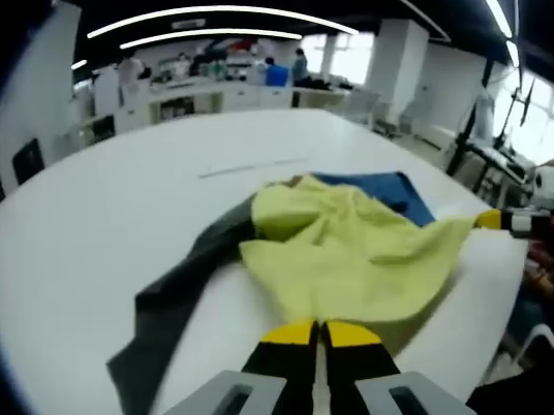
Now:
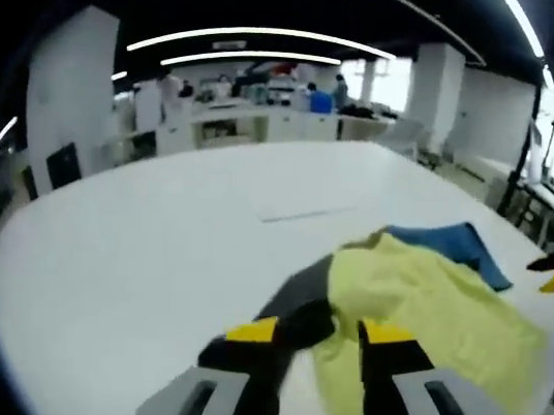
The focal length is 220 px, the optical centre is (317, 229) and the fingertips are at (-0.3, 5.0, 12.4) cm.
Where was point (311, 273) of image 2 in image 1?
[239, 208]
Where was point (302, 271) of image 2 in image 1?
[230, 209]
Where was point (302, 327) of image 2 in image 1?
[221, 246]
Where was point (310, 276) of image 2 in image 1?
[238, 211]
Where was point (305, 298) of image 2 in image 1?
[229, 226]
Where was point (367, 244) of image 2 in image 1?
[289, 183]
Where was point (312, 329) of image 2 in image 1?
[232, 248]
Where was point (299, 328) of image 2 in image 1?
[218, 247]
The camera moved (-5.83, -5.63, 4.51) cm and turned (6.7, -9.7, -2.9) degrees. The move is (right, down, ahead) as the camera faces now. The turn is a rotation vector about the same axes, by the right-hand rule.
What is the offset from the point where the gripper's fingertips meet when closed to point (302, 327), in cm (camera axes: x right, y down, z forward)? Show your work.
In image 1: (221, 246)
Lens distortion: too large to triangulate
Depth ≈ 21.9 cm
Right of the camera ≈ -1.6 cm
Down from the camera ≈ 10.6 cm
Offset = (right, down, depth) - fingertips = (-1.6, 10.6, 21.9) - (-0.3, 5.0, 12.4) = (-1.3, 5.6, 9.5) cm
Between the fingers? no
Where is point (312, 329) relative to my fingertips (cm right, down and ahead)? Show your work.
In image 1: (232, 248)
Lens distortion: too large to triangulate
Depth ≈ 22.1 cm
Right of the camera ≈ -0.5 cm
Down from the camera ≈ 10.9 cm
Offset = (right, down, depth) - fingertips = (-0.5, 10.9, 22.1) - (-0.3, 5.0, 12.4) = (-0.2, 5.9, 9.7) cm
Between the fingers? no
